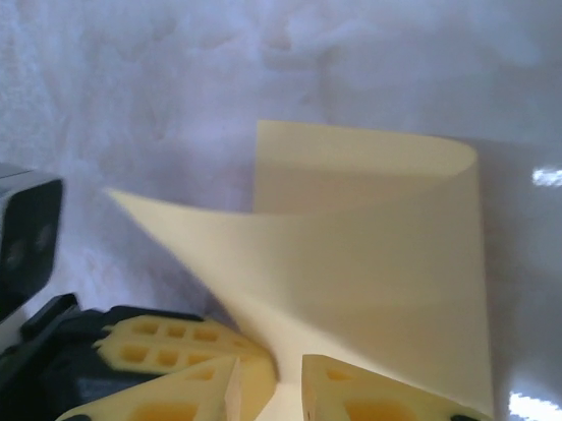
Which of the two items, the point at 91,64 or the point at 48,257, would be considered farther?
the point at 91,64

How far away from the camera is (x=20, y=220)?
10.9 centimetres

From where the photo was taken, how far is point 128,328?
5.75 inches

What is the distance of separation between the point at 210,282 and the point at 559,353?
124 millimetres

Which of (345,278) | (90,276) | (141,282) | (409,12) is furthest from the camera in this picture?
(90,276)

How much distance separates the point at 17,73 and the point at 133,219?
22.6cm

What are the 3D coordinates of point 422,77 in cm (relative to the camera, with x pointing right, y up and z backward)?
(3.5, 3.3, -10.0)

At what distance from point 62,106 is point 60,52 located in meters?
0.035

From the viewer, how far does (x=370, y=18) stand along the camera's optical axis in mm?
107

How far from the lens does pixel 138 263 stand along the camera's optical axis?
0.223 m

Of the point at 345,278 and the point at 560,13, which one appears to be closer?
the point at 560,13

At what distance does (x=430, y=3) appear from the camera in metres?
0.096

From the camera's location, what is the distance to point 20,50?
1.059 ft

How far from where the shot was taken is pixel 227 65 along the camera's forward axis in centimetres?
14.8

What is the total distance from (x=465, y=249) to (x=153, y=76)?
0.504 feet

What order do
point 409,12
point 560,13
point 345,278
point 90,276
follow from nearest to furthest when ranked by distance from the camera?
point 560,13 < point 409,12 < point 345,278 < point 90,276

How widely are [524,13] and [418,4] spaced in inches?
0.94

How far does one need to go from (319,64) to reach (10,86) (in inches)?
14.24

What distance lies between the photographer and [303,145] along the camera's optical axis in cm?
12.8

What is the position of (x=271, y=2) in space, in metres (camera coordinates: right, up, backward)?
(-0.003, 0.067, -0.130)

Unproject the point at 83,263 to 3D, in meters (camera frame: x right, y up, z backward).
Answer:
(-0.146, -0.039, -0.290)

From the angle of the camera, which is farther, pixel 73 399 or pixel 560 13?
pixel 73 399

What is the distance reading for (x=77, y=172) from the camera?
27.1cm
